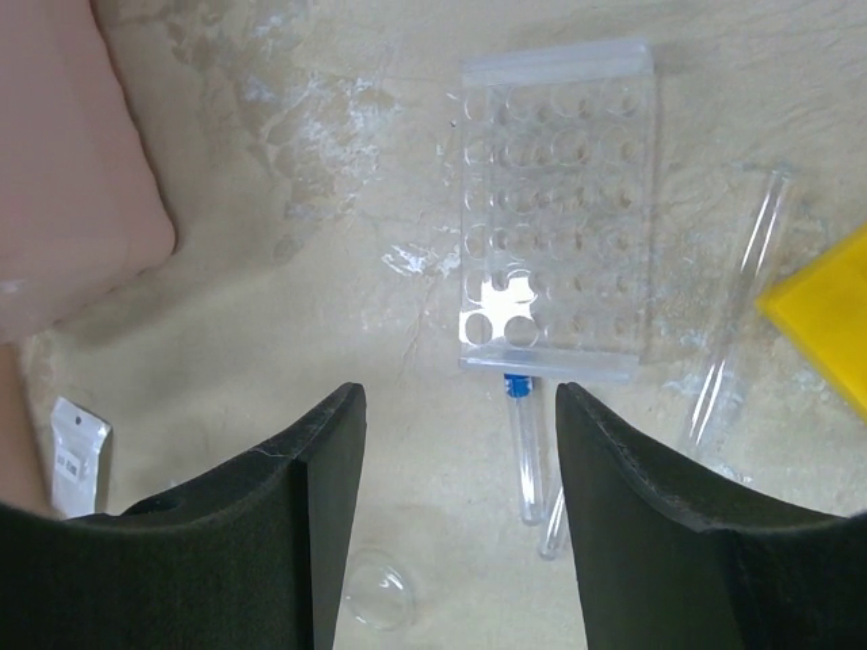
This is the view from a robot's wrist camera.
1. Estimate how much forward motion is left before the fingertips draw level with the pink bin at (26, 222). Report lengths in cm.
About 12.0 centimetres along the axis.
2. how much left or right till im lined up with the pink bin
Report lengths in cm.
19.5 centimetres to the left.
